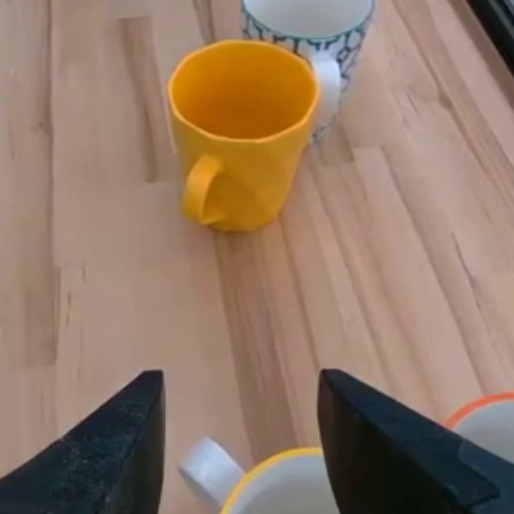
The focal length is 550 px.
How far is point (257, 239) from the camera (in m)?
0.394
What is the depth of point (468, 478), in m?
0.064
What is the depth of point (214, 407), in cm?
33.6
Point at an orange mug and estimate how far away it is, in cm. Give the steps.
Location: (241, 111)
Edges: (245, 40), (245, 231)
Span in pixels = 231 - 40 = 191 px
Actual span ≈ 12.3 cm
Distance = focal length · actual span / span in pixels = 550 · 12.3 / 191 = 35.4 cm
